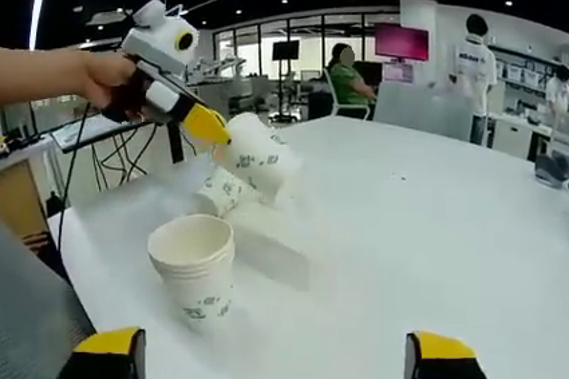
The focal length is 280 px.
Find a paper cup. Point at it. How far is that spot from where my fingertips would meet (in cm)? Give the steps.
Where the fingertips would meet: at (295, 311), depth ≈ 12.8 cm
Paper cup: at (255, 156), depth ≈ 26.7 cm
Forward = object depth - fingertip depth = 26.7 - 12.8 = 13.9 cm
Right of the fingertips ≈ -2.8 cm
Down from the fingertips ≈ -9.4 cm
Total distance = sqrt(forward^2 + right^2 + down^2) = sqrt(13.9^2 + (-2.8)^2 + (-9.4)^2) = 17.0 cm
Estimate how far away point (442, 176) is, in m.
0.589
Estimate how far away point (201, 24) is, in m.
5.327
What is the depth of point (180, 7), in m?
0.502
